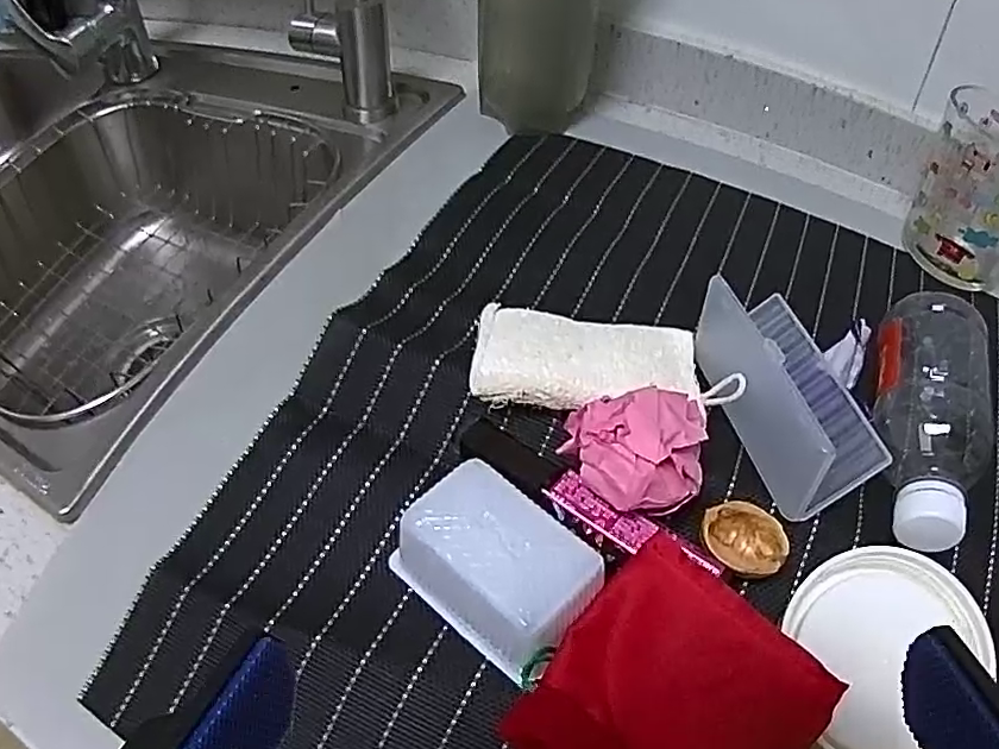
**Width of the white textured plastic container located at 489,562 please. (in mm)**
About 70 millimeters

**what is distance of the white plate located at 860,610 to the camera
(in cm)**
About 27.9 centimeters

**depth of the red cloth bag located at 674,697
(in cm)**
About 24.1 centimeters

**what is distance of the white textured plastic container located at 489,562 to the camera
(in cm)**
About 24.7 centimeters

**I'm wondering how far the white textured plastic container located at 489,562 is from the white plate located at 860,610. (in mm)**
About 150 millimeters

